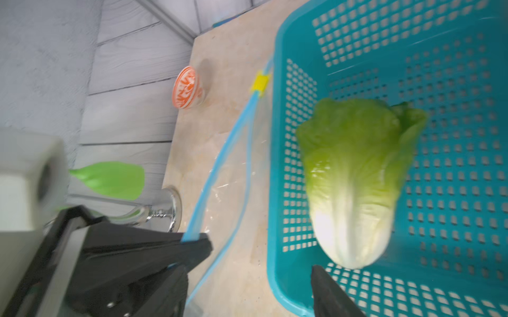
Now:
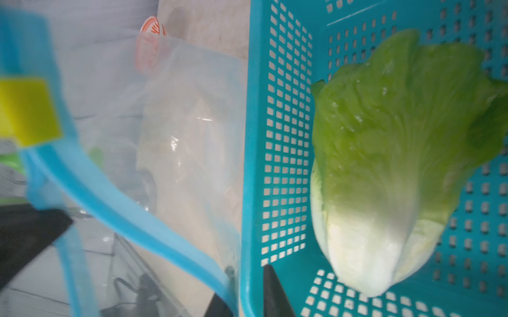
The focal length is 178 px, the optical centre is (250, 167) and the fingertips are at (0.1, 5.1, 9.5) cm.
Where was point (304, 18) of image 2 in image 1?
[311, 71]
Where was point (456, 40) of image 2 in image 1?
[417, 87]
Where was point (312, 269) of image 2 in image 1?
[323, 260]
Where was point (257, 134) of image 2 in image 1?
[279, 151]
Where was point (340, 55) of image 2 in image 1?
[338, 95]
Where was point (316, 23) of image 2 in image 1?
[319, 74]
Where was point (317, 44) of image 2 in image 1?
[321, 88]
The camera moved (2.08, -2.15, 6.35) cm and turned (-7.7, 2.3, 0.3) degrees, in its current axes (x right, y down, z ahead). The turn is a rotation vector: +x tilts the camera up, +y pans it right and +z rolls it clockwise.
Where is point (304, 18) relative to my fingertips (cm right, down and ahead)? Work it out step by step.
In image 1: (311, 71)
Lens distortion: small
Corrected for the turn = (311, 71) rotated by (7.7, -2.3, -0.3) degrees = (307, 39)
Parallax in y = 39 - 18 = 21 px
Pixels from centre = 39 - 167 = -128 px
Depth = (focal length × move down - pixels from centre × move ahead) / parallax = (178 × (-2.15) - (-128) × 6.35) / 21 = (-382.7 - (-812.8)) / 21 = 430.1 / 21 = 20.5 cm
Right of the camera ≈ 6.3 cm
Down from the camera ≈ -16.0 cm
Offset = (right, down, depth) - fingertips = (6.3, -16.0, 20.5) - (0.1, 5.1, 9.5) = (6.2, -21.1, 11.0) cm
If I closed now, would that point be between the fingertips? no
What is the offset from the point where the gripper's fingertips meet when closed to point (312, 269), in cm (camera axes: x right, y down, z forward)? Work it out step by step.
In image 1: (323, 260)
Lens distortion: small
Corrected for the turn = (323, 260) rotated by (7.7, -2.3, -0.3) degrees = (311, 230)
Parallax in y = 230 - 269 = -39 px
Pixels from centre = 230 - 167 = 63 px
Depth = (focal length × move down - pixels from centre × move ahead) / parallax = (178 × (-2.15) - 63 × 6.35) / (-39) = (-382.7 - 400.05) / (-39) = -782.75 / (-39) = 20.1 cm
Right of the camera ≈ 7.0 cm
Down from the camera ≈ 10.7 cm
Offset = (right, down, depth) - fingertips = (7.0, 10.7, 20.1) - (0.1, 5.1, 9.5) = (6.9, 5.6, 10.6) cm
If I closed now, would that point be between the fingertips? no
